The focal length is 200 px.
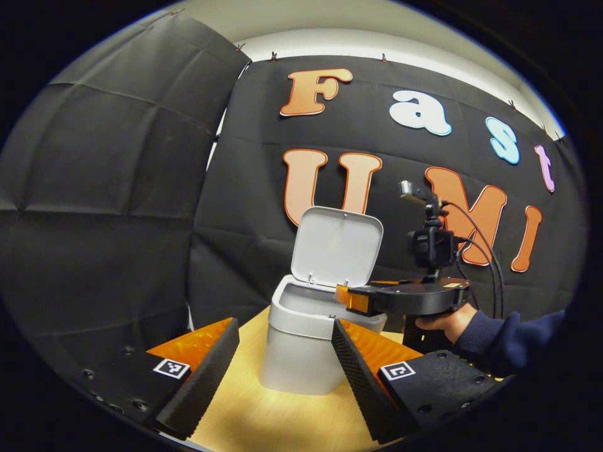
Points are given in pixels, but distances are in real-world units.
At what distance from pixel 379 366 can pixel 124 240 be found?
0.678 meters

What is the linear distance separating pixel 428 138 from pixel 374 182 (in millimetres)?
309

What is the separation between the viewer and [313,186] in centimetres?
70.0

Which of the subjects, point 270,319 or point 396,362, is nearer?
point 396,362

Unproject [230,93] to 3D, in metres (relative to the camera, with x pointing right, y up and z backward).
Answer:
(-0.317, 0.710, -0.706)

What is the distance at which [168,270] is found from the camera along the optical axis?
0.623 metres

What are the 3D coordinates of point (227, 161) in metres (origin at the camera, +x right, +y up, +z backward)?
(-0.290, 0.295, -0.727)

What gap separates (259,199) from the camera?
2.439 feet

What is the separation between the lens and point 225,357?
0.318 feet

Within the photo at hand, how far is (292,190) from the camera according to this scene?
0.719 m

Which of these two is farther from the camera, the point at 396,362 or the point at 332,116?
the point at 332,116

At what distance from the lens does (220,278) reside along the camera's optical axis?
77.8 centimetres

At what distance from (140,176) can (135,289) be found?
425 mm

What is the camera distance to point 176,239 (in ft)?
2.130

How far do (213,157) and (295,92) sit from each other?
48.4 cm

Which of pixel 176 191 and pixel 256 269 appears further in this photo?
pixel 256 269

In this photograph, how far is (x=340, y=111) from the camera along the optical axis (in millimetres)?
664
